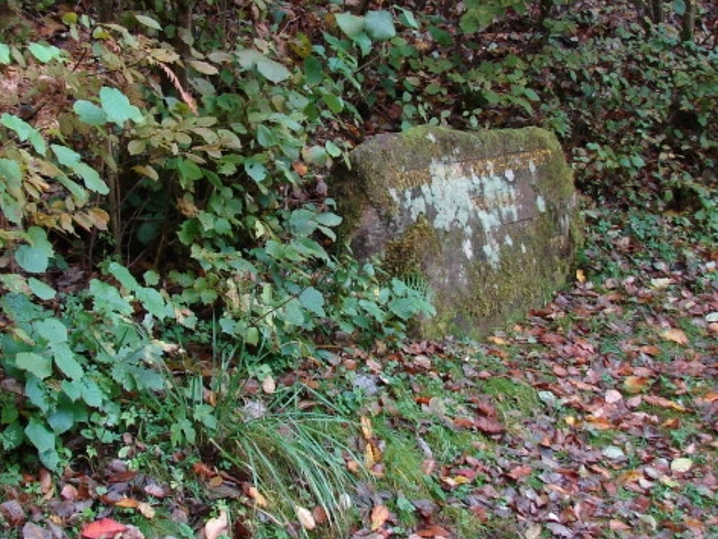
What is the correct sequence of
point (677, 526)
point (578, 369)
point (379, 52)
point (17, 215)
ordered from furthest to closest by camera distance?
1. point (379, 52)
2. point (578, 369)
3. point (677, 526)
4. point (17, 215)

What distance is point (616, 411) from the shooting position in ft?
17.8

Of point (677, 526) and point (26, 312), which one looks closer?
point (26, 312)

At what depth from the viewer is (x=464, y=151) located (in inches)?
253

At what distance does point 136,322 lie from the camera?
4324mm

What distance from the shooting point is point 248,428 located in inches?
164

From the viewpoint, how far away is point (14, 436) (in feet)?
12.2

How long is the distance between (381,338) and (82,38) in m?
2.19

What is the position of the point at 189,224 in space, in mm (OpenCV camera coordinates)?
(-840, -222, 4920)

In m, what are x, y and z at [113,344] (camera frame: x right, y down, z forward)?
(-0.98, 0.30, 3.98)

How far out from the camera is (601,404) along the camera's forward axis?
5.46m

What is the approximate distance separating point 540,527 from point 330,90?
252 centimetres

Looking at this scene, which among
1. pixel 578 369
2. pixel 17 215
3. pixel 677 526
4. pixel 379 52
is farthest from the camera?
pixel 379 52

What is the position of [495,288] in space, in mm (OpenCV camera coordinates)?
(853, 118, 6314)

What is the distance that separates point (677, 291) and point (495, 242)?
59.1 inches

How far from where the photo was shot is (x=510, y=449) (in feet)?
15.8

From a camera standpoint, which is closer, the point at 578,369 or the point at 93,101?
the point at 93,101

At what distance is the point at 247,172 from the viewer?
497 centimetres

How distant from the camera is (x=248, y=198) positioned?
511 centimetres

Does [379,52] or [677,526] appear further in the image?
[379,52]

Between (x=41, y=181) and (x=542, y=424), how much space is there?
282 centimetres

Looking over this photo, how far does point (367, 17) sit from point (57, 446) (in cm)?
225

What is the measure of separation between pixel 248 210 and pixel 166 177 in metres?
0.47
